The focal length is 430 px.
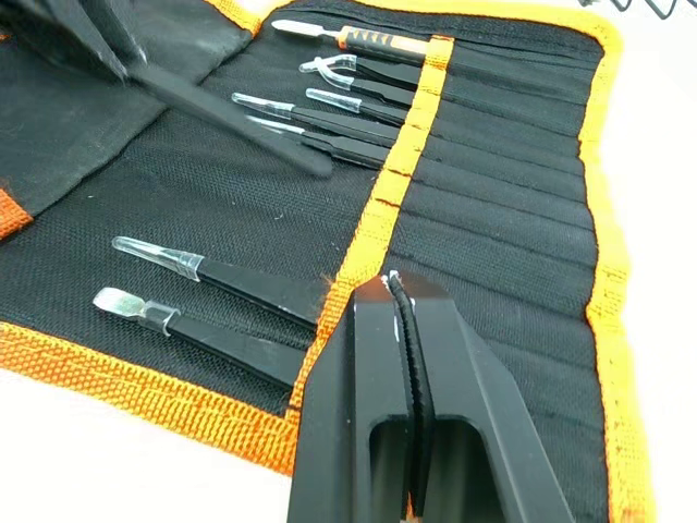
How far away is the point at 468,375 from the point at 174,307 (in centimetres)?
8.0

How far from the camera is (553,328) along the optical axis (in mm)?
114

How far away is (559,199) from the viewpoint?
0.14 m

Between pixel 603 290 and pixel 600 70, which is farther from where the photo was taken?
pixel 600 70

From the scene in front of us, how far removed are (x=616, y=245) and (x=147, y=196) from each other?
0.15 m

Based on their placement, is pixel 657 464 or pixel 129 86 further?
pixel 129 86

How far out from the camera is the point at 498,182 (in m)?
0.15

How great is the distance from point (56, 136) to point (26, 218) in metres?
0.03

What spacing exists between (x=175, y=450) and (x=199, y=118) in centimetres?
11.5

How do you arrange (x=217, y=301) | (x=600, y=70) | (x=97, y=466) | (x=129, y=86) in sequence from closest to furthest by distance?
(x=97, y=466), (x=217, y=301), (x=129, y=86), (x=600, y=70)

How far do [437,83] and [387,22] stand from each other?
0.166ft

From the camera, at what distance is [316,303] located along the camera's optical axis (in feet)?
0.36

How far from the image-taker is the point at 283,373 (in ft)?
0.34

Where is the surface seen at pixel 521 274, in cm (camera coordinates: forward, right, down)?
(12.2, 5.0, 0.4)

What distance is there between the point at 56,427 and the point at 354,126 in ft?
0.43

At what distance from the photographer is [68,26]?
0.465 feet

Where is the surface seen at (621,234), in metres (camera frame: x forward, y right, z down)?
(0.133, 0.087, -0.008)

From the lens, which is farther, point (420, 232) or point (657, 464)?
point (420, 232)

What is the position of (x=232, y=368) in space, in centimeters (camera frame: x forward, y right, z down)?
(10.4, -2.8, 2.7)

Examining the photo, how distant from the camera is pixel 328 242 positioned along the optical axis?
130 mm

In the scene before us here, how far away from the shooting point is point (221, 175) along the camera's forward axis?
141mm

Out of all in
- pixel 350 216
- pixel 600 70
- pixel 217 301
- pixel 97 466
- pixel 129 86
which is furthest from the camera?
pixel 600 70

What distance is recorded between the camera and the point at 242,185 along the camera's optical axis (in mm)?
139
